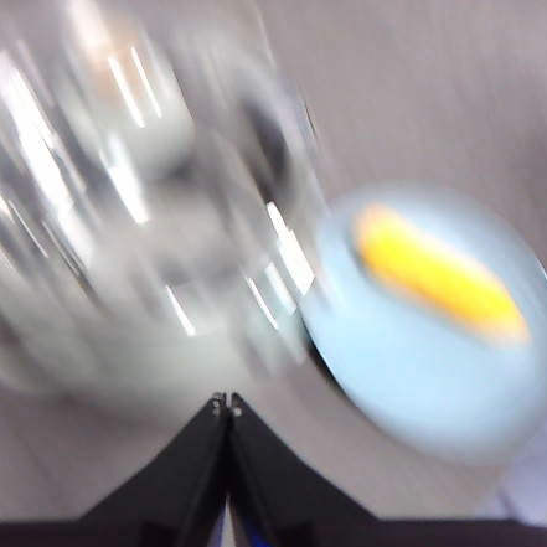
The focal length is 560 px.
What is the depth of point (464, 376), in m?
0.433
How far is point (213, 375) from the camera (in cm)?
36.5
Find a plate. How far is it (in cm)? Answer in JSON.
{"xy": [416, 373], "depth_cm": 43.5}
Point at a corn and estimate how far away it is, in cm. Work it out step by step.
Pixel: (439, 277)
Endpoints: (356, 228), (526, 333)
Size in the image = sqrt((526 - 356)**2 + (333 - 228)**2) = 200 px
Actual size ~ 16.0 cm
Distance = focal length * actual size / size in the image = 560 * 16.0 / 200 = 44.8 cm
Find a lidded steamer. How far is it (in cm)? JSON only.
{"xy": [119, 237], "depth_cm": 47.7}
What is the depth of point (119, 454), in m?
0.418
